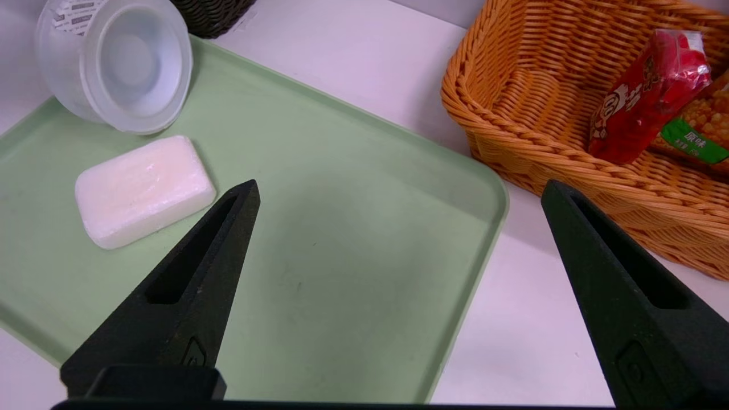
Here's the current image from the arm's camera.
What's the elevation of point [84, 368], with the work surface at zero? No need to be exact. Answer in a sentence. It's 196 millimetres up.
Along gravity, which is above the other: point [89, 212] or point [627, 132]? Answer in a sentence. Point [627, 132] is higher.
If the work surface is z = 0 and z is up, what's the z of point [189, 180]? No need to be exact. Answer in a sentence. Its height is 30 millimetres.
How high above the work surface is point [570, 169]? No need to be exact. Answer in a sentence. Its height is 84 millimetres.
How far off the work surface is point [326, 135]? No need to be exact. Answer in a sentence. Its height is 0 millimetres.
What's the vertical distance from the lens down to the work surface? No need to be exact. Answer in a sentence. The camera is at 263 millimetres.
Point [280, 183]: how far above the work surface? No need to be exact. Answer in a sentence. Its height is 0 millimetres.
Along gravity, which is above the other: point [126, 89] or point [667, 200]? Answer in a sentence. Point [667, 200] is higher.
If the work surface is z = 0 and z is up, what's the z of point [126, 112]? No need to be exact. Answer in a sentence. Its height is 41 millimetres.
